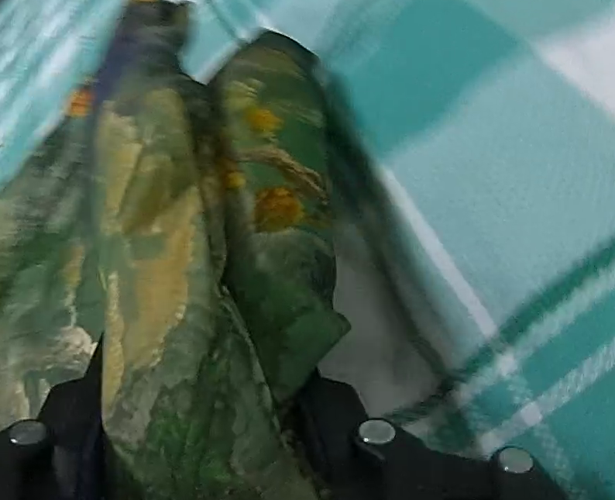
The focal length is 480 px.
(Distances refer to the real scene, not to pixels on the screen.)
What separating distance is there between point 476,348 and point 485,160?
0.061m

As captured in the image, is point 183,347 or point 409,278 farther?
point 409,278

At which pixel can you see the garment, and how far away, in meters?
(161,221), 0.104 meters

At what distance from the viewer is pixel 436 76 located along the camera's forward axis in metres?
0.176

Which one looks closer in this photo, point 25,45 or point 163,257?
point 163,257

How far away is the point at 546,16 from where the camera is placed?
155 millimetres

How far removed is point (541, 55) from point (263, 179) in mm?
116

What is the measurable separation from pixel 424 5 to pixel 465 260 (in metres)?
0.127

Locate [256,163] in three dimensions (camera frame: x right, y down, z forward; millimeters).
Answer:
(-13, -23, 124)

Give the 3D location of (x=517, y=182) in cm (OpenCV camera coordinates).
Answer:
(6.7, -1.9, 13.8)

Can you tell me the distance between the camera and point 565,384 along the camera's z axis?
0.107m

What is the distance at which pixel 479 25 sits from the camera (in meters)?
0.173

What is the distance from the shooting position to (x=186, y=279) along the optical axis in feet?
0.308

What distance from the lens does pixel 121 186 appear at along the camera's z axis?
109 mm

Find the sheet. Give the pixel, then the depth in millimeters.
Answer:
[596,144], 126 millimeters

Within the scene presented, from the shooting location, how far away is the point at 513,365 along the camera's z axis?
119 mm

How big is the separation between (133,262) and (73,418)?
0.122 ft

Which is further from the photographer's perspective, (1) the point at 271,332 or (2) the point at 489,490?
(1) the point at 271,332

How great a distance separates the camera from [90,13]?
1.712 feet
